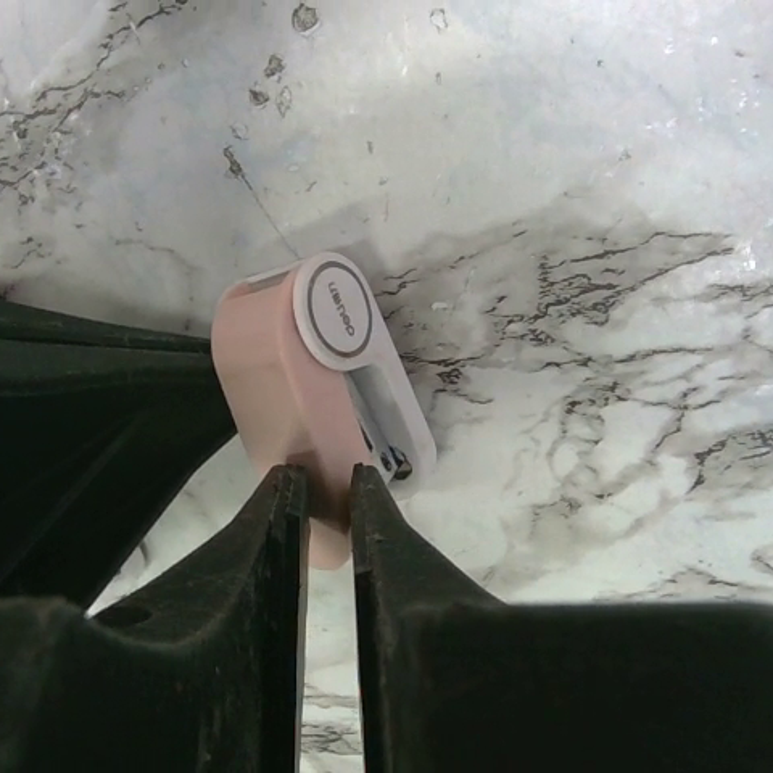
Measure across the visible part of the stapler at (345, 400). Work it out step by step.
True size ~ 4.0 cm
Endpoints: (244, 443), (406, 375)
Size in pixels = sqrt((406 - 244)**2 + (443 - 375)**2) = 176 px
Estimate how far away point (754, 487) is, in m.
0.166
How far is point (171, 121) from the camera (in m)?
0.163
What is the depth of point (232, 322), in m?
0.146
